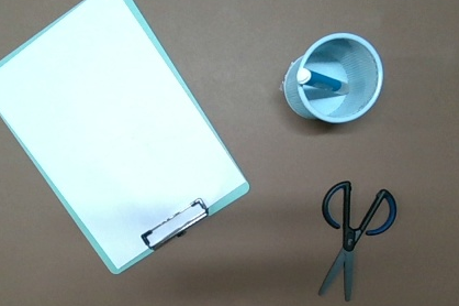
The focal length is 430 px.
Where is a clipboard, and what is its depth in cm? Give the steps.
Location: (92, 97)
Opposite edges: (45, 27), (182, 233)
Apparent span = sqrt((182 - 45)**2 + (233 - 27)**2) = 247 px
Real span ~ 31.0 cm
Depth = focal length * real span / apparent span = 430 * 31.0 / 247 = 54.0 cm
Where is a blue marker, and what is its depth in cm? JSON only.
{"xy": [308, 77], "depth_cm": 41.9}
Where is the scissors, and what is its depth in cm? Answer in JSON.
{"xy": [351, 235], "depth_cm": 56.6}
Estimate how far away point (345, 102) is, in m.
0.520
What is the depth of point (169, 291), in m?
0.586
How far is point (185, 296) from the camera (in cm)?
58.7
